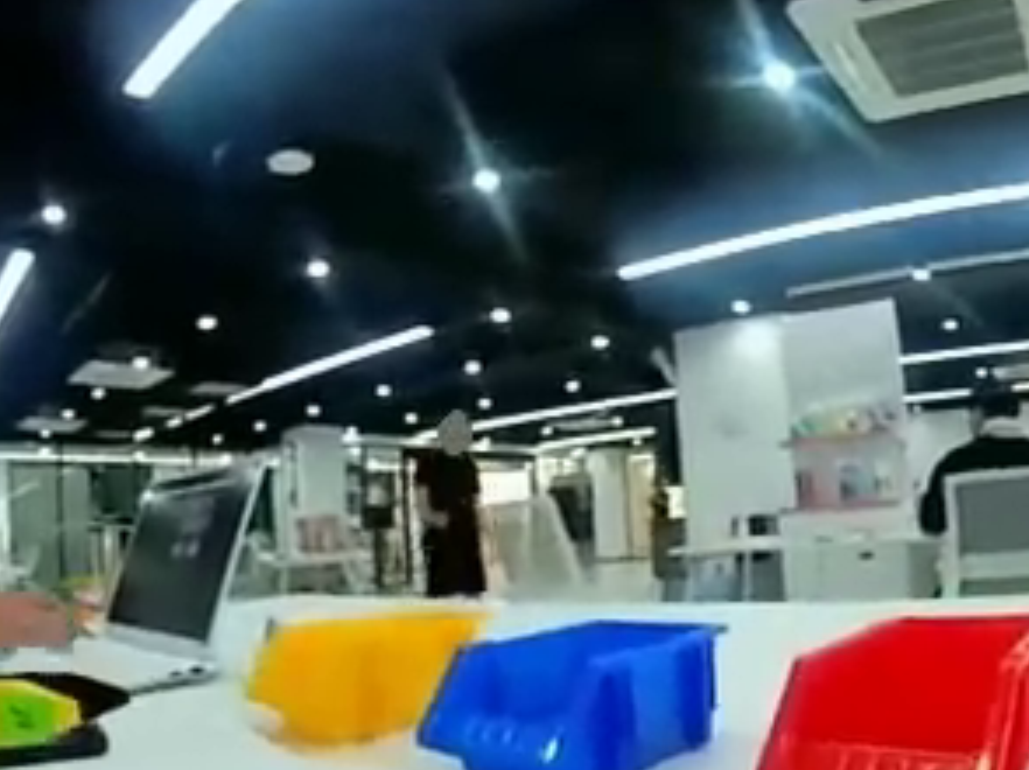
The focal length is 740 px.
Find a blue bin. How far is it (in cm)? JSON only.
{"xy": [579, 733], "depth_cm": 36.2}
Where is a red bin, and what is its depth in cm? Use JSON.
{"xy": [911, 726], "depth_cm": 40.1}
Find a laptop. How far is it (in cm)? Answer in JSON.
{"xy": [159, 645], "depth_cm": 73.7}
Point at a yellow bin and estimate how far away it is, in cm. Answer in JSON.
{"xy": [344, 680], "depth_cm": 48.6}
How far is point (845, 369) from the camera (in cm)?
419.1
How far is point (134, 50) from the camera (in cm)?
198.8
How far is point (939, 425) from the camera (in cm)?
517.3
